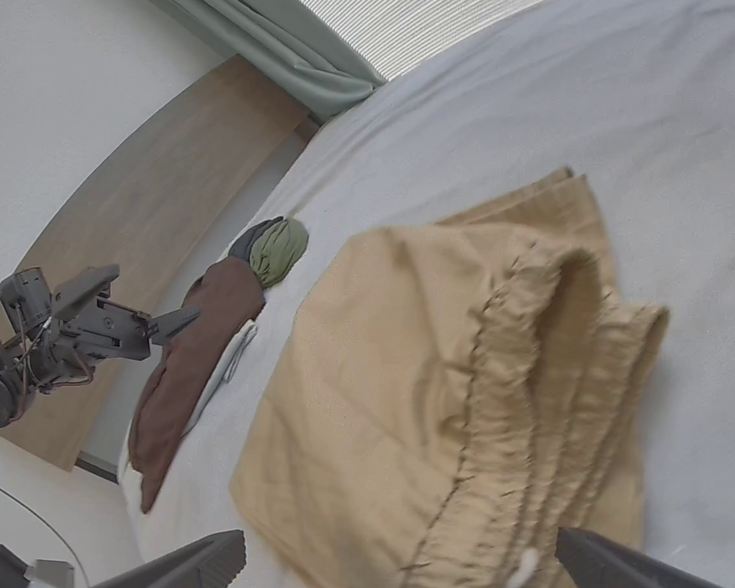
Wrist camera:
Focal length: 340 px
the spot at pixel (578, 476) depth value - 9 centimetres.
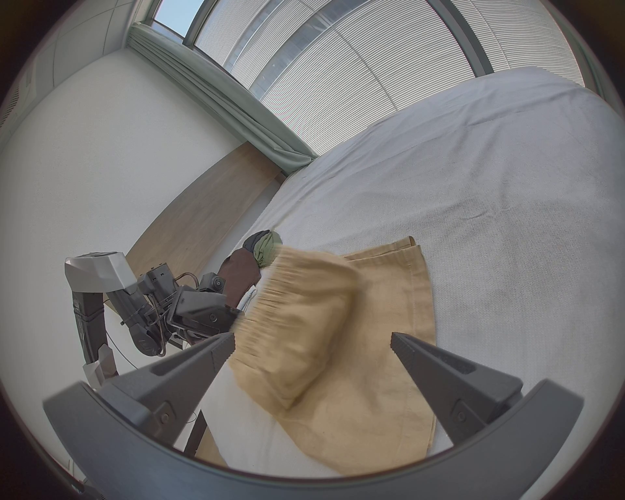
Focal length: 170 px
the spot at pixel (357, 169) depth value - 51 centimetres.
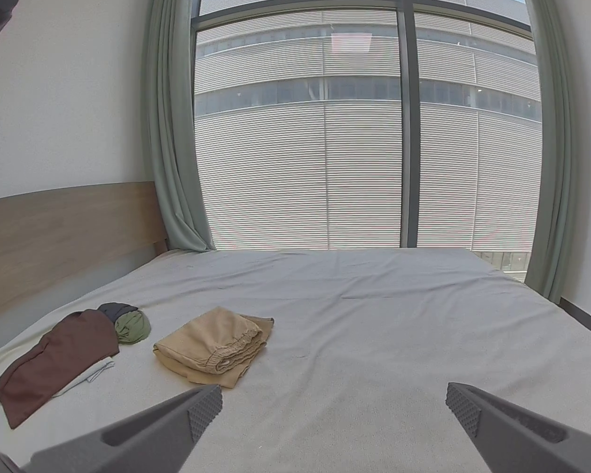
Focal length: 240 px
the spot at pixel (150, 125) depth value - 139 centimetres.
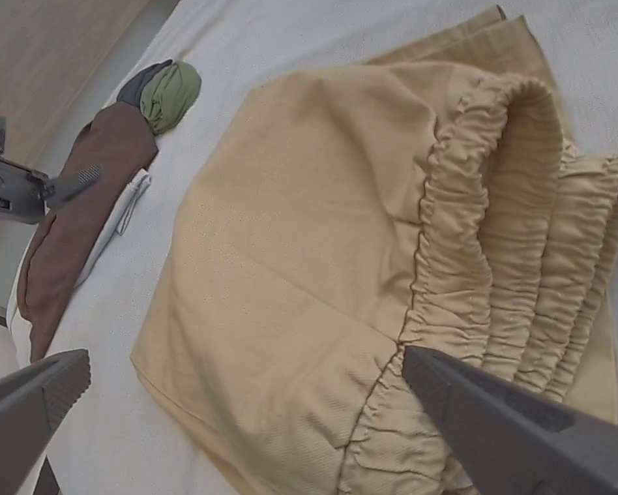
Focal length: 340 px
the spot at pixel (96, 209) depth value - 39 centimetres.
